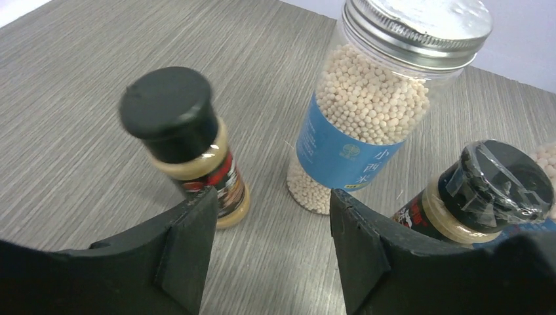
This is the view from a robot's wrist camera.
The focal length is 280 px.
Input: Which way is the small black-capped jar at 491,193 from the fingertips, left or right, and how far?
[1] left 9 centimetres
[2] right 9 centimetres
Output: 2
